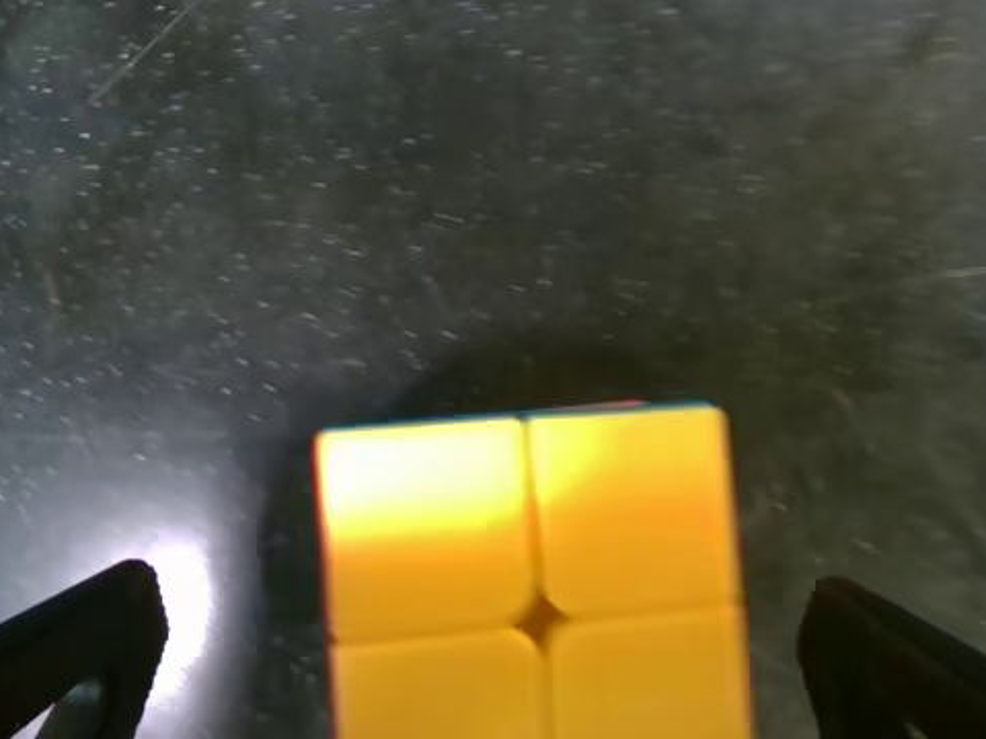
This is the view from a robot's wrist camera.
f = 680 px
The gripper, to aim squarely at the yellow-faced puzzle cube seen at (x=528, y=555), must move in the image up.
